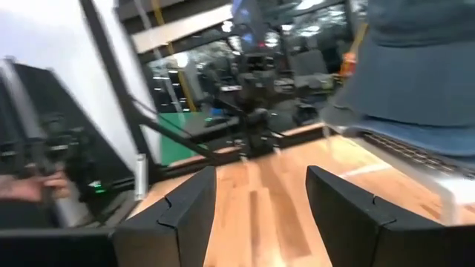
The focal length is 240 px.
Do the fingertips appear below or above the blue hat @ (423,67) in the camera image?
below
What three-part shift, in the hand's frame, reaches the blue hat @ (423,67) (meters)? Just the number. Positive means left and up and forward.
(-0.158, 0.036, 0.134)
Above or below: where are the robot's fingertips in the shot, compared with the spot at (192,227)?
above
